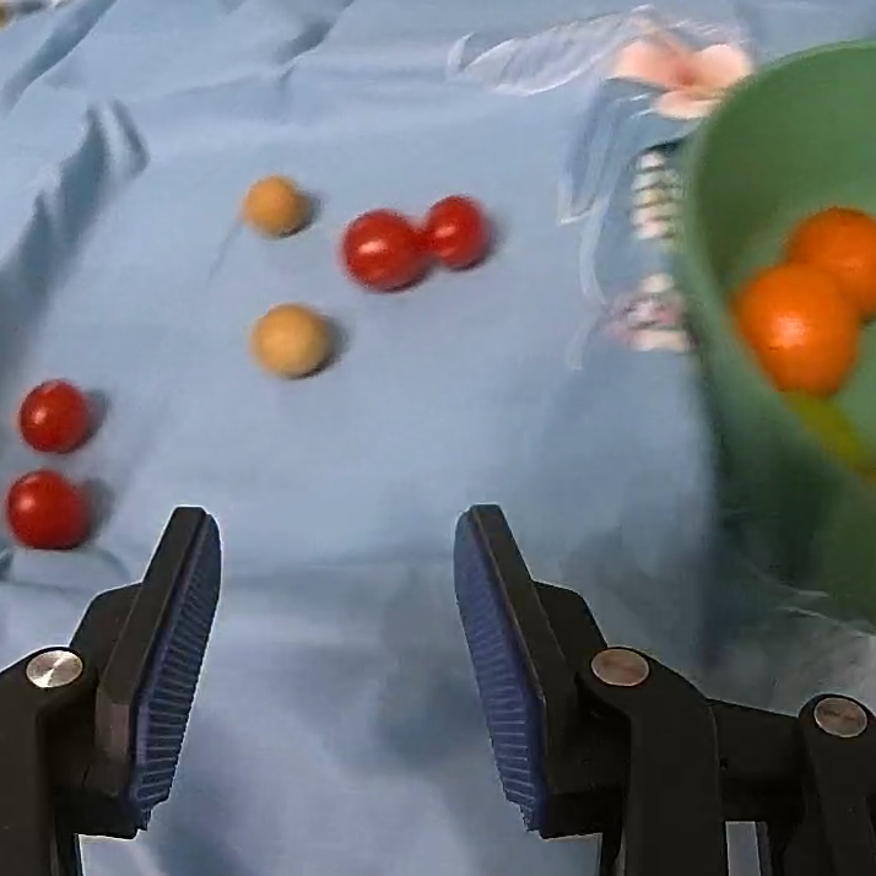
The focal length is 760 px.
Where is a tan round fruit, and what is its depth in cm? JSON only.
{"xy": [288, 339], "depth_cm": 26.1}
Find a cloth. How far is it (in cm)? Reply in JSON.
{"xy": [405, 12], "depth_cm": 42.4}
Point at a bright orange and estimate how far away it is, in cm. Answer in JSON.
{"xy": [848, 245], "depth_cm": 20.5}
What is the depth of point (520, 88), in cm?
33.6
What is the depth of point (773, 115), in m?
0.208
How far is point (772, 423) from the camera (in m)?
0.140
